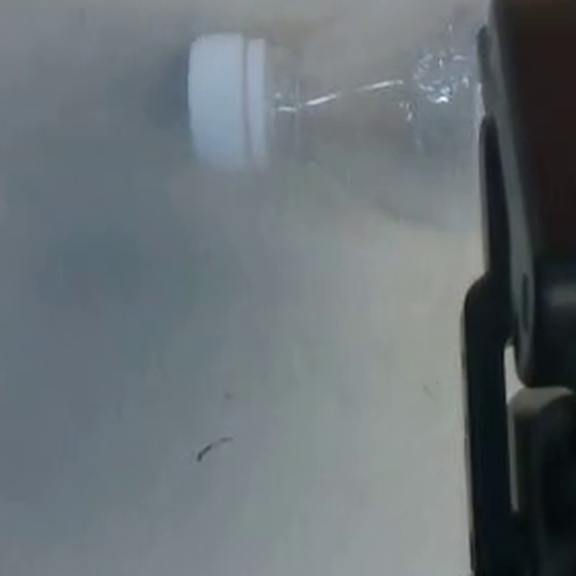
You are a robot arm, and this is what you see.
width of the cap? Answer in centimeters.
1.8 centimetres
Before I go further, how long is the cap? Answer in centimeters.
3.1 centimetres
